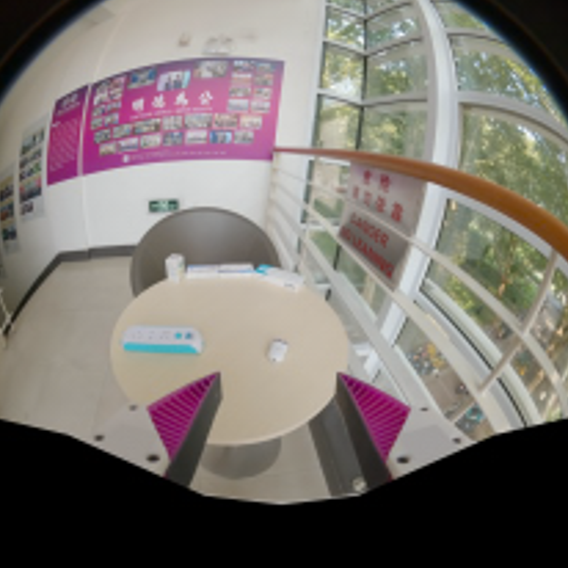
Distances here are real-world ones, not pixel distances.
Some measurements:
> Measure how far the spot at (285, 362) and the spot at (362, 260) are from each other. Reply in plain English.
It comes to 45 cm.
> How far apart are the spot at (274, 368) and the spot at (172, 172) in real space, point to point? Reply in plain English.
Close to 234 cm.
> i need the depth for the spot at (445, 230)
Reply in plain English.
142 cm from the camera.
